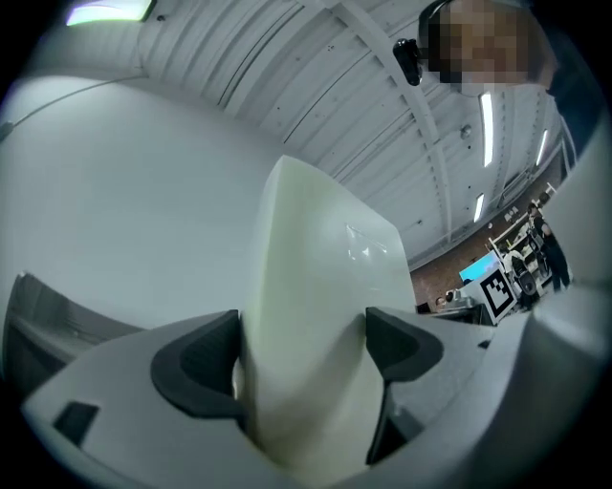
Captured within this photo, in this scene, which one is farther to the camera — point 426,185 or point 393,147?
point 426,185

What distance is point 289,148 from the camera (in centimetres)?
134.5

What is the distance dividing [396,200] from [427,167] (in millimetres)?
764

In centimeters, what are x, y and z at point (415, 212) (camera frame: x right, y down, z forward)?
(226.0, -63.2, 254.7)

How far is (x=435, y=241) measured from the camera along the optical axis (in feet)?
12.608

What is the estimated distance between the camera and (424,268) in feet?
14.596

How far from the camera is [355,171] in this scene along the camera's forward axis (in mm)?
1729

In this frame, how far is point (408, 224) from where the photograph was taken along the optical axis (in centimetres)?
287.5

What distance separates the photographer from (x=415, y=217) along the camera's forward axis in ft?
8.810

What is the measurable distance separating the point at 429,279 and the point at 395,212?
12.184 feet

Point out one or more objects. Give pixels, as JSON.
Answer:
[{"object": "box", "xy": [310, 326]}]

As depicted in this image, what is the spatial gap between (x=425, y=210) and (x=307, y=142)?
2812mm

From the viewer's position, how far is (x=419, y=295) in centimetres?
432.5

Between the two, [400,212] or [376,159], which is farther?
[400,212]

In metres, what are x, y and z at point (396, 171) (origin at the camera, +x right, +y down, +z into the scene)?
(1.302, -1.039, 1.769)

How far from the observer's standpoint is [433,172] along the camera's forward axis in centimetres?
182.2

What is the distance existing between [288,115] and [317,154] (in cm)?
53.6

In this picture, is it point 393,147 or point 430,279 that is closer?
point 393,147
